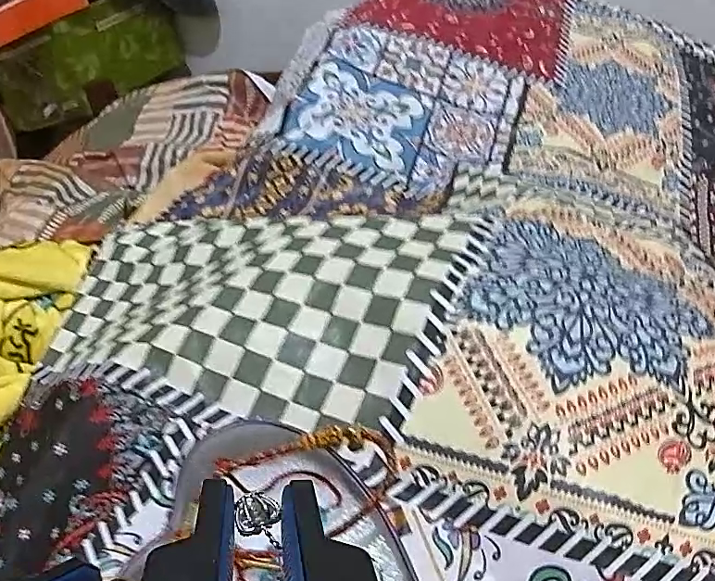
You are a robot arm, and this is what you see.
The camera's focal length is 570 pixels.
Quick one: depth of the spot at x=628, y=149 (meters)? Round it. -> 0.49 m, roughly.
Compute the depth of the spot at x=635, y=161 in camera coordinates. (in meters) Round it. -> Depth: 0.48 m.
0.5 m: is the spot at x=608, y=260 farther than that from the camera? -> nope
